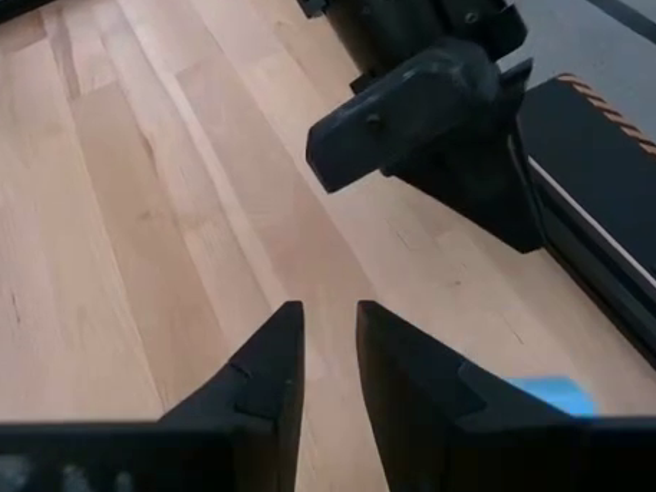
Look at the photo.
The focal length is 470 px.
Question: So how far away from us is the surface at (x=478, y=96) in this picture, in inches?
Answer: roughly 4.9 in

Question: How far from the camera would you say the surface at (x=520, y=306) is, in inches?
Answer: roughly 10.7 in

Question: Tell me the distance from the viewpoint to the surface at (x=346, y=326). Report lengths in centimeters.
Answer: roughly 27.5 cm

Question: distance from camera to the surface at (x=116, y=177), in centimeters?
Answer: roughly 34.6 cm

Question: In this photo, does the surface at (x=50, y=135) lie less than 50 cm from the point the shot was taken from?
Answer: yes

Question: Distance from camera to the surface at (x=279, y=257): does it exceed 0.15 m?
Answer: yes

